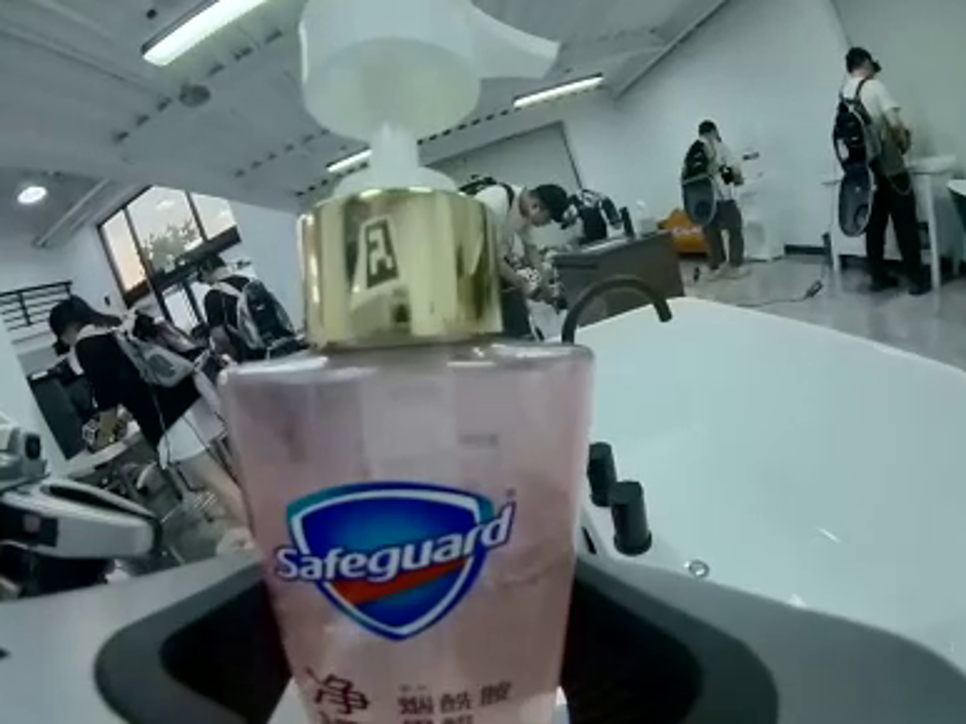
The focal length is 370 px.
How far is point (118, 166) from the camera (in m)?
2.416
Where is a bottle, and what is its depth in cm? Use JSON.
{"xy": [413, 463], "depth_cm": 6.6}
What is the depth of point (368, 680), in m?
0.073
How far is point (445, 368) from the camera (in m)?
0.067
